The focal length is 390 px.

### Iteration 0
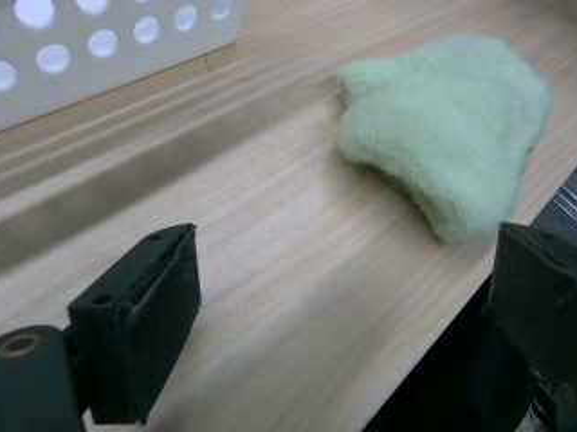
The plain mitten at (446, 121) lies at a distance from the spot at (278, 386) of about 3.9 inches.

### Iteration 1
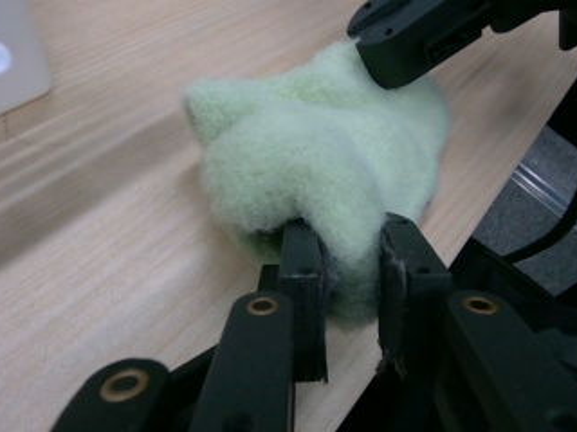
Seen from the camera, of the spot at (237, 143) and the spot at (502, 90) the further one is the spot at (502, 90).
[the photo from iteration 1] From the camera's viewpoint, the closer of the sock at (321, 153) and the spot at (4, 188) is the sock at (321, 153).

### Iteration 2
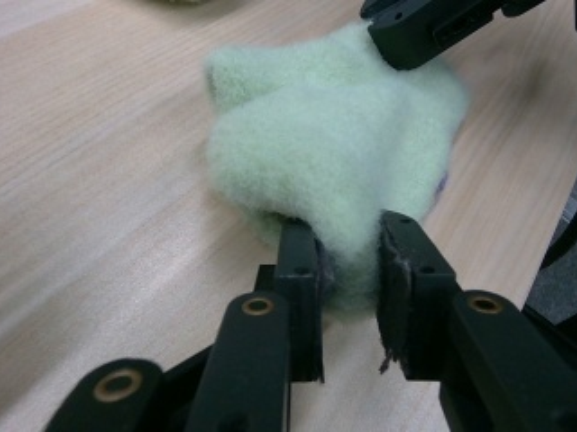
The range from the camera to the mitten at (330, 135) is 3.7 inches.
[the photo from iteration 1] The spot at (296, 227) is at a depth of 3.5 inches.
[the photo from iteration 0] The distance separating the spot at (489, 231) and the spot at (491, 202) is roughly 0.4 inches.
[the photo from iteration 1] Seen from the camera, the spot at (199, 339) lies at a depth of 4.2 inches.
